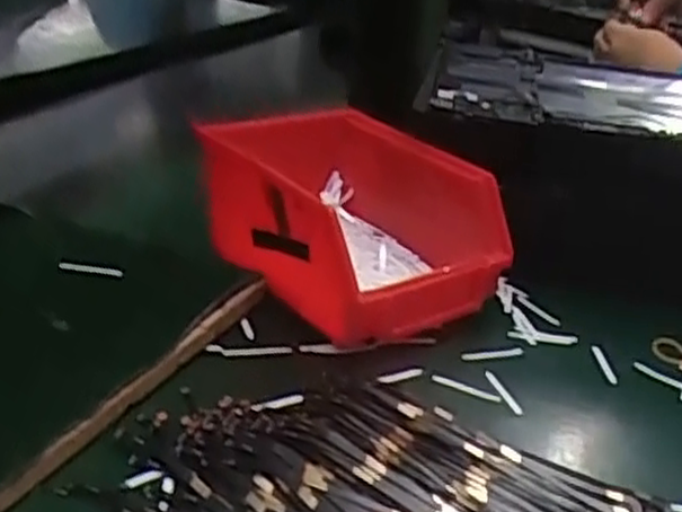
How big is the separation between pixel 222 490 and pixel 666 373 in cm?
22.8

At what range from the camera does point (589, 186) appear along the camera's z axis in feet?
1.523

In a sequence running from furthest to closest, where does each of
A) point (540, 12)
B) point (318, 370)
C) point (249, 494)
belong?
point (540, 12) > point (318, 370) > point (249, 494)

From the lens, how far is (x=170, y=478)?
0.315 m

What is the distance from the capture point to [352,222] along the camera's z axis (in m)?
0.511

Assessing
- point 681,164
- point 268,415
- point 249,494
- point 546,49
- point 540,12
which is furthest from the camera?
point 540,12

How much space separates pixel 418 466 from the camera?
331mm

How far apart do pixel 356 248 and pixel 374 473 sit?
18.1 centimetres

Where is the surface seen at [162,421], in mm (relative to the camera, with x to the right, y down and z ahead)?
(-70, 65, 342)

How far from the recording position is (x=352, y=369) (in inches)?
15.33

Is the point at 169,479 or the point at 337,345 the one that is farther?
the point at 337,345

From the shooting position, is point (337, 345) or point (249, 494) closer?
point (249, 494)

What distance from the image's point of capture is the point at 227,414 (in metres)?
0.348

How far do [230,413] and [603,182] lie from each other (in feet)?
0.786

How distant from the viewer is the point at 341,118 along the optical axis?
0.495 meters

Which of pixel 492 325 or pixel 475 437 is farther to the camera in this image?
pixel 492 325

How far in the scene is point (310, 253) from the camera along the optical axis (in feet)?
1.331

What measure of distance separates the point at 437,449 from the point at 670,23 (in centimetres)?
80.6

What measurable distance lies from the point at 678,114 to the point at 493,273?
16.7 centimetres

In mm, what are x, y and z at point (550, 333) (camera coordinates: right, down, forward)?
(109, 40, 444)

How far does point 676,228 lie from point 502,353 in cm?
12.9

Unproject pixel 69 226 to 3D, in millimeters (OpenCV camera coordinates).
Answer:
(-149, -16, 478)

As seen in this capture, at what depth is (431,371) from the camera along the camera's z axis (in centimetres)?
39.4
